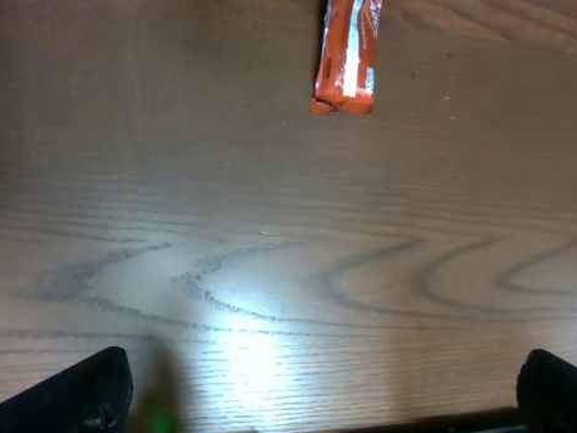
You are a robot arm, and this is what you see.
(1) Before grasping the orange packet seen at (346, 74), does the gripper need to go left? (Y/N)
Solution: N
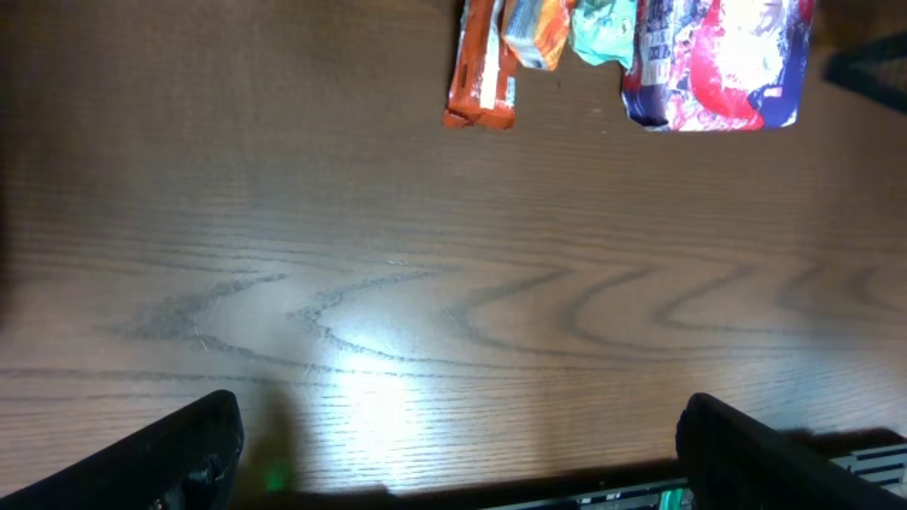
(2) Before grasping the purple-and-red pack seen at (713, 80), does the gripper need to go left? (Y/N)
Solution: N
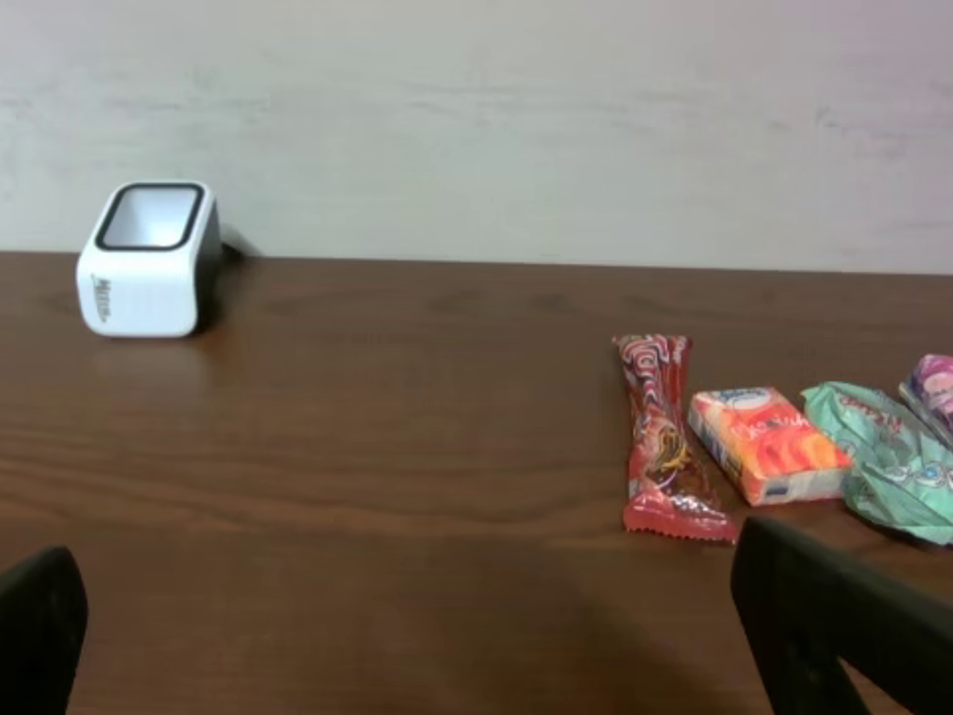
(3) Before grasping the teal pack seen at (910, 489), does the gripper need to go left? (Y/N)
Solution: N
